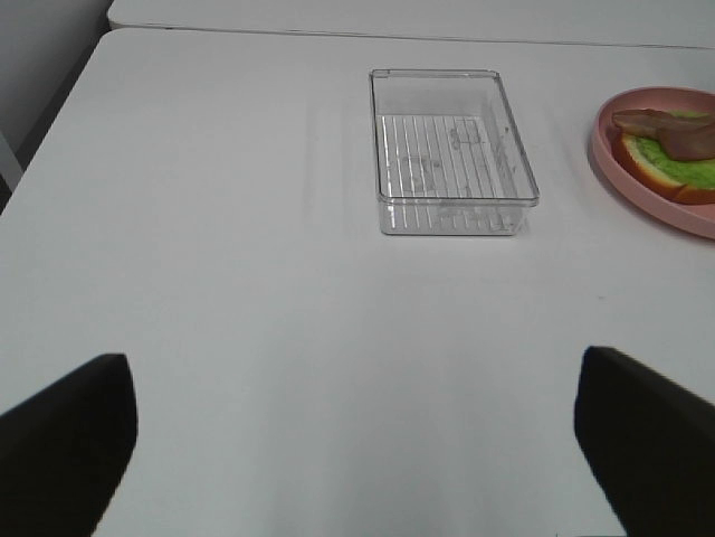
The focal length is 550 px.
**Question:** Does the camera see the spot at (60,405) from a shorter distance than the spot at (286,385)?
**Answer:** yes

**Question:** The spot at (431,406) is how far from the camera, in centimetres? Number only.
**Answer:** 37.4

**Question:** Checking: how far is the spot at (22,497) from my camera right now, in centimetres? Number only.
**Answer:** 8.2

